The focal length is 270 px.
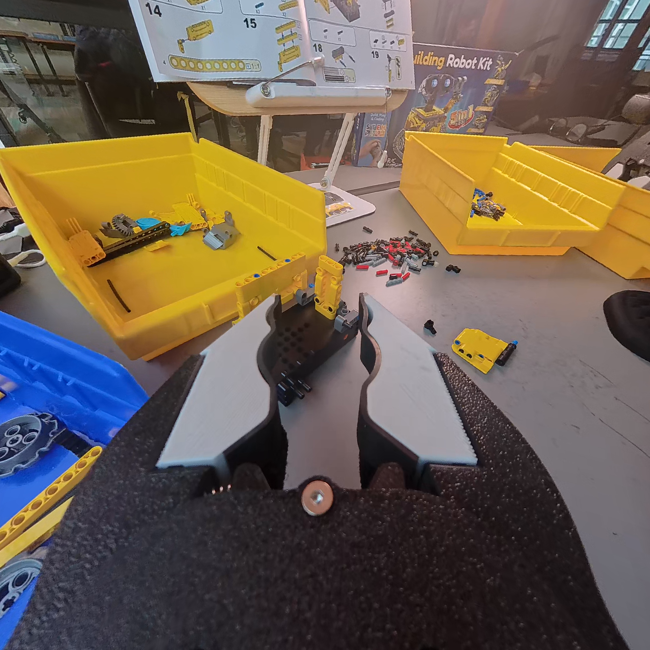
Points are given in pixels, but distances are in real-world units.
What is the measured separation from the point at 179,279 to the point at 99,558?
1.010 feet

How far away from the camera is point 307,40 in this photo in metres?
0.307

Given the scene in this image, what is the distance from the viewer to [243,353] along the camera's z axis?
0.094 meters

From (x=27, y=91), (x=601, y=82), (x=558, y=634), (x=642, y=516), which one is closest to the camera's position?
(x=558, y=634)

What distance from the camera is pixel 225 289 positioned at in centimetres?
23.0

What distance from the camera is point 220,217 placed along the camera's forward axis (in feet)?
1.336

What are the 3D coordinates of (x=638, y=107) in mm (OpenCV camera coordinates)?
(400, -277, 348)

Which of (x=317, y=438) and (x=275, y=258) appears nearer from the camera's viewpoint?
(x=317, y=438)

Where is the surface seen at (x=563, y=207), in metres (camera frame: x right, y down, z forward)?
(0.374, -0.185, 0.427)

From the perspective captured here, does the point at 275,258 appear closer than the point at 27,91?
Yes

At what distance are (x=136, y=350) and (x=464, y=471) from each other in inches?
8.68

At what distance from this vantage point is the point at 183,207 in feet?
1.354

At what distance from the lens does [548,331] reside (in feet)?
0.982

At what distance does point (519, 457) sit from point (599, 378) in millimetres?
289

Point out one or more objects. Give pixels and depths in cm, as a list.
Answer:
- half-built assembly (309, 337): 23.7 cm
- grey table (569, 433): 21.6 cm
- yellow bin (169, 327): 20.8 cm

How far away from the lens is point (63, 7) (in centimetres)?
100.1

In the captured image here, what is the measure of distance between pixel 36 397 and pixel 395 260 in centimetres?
36.6

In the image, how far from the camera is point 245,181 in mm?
342
